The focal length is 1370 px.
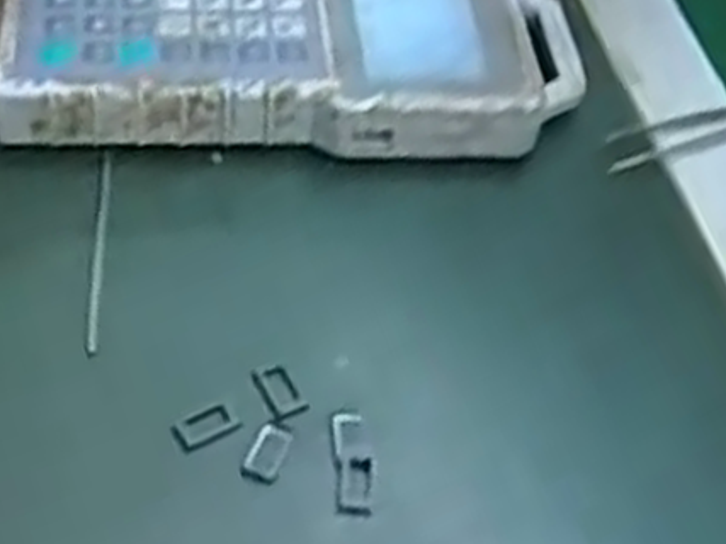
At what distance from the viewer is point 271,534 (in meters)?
0.424

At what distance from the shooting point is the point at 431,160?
51.9cm

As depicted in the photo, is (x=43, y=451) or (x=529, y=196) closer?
(x=43, y=451)

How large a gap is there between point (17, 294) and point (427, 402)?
144 mm

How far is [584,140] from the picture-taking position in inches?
21.18

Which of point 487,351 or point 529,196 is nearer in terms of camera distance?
point 487,351

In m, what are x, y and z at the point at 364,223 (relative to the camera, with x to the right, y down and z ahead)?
(0.000, -0.018, 0.504)

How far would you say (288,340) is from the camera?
0.464 m

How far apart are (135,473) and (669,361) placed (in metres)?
0.186

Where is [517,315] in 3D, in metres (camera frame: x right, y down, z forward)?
(0.053, 0.015, 0.484)

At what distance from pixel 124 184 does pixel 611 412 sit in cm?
19.0

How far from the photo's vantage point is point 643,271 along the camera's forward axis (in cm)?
50.4

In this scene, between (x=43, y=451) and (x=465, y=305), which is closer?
(x=43, y=451)

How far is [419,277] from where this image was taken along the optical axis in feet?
1.605

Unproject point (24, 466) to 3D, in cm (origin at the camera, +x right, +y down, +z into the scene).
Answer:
(-10.6, 6.1, 42.8)

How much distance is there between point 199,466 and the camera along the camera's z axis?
435 mm

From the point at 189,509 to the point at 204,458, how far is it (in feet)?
0.060

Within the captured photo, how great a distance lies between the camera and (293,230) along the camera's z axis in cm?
49.9

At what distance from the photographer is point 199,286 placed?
477mm

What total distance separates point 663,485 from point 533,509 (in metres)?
0.045

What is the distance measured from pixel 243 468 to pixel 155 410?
3.5cm
